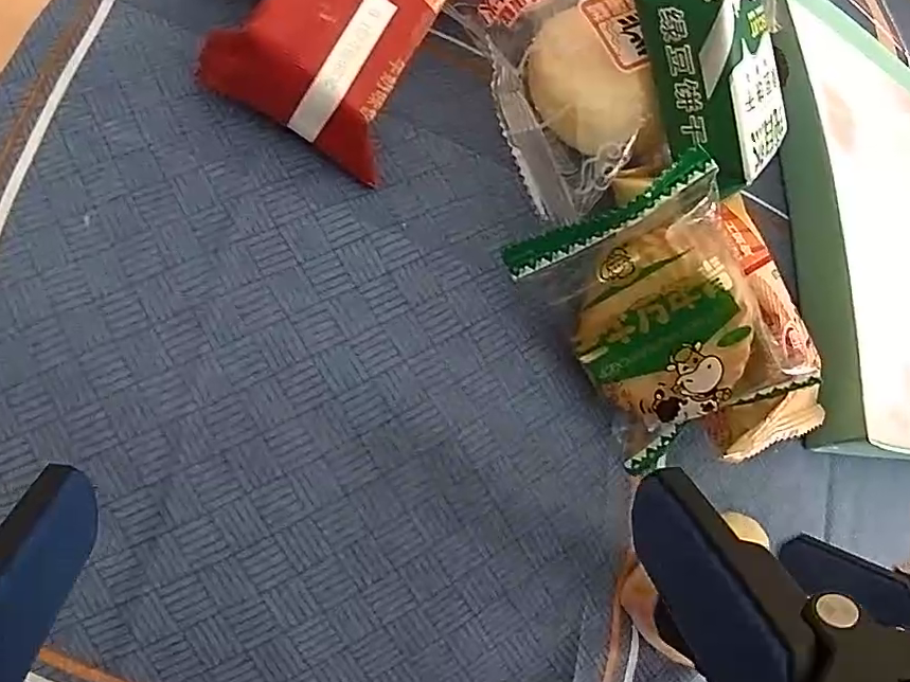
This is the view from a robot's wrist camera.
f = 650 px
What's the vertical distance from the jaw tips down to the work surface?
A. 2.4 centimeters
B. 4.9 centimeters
A.
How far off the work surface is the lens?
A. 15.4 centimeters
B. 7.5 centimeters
A.
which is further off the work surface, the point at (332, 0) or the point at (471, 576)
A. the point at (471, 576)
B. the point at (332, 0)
B.
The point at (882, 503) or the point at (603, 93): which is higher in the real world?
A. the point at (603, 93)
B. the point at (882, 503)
A.
